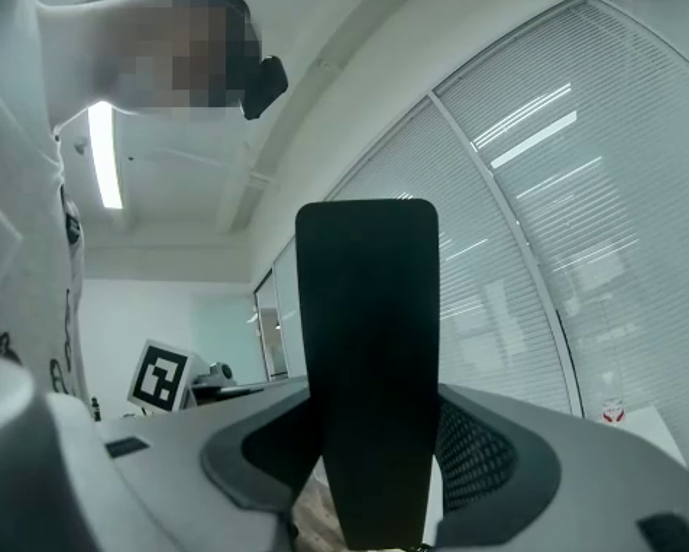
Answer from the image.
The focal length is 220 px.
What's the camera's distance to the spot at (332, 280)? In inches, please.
3.4

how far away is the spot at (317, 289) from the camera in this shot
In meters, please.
0.087

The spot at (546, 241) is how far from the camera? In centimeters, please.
54.2

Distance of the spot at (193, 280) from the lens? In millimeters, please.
2838

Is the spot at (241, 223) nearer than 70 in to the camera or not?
No

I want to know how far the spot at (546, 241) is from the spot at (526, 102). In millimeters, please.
594

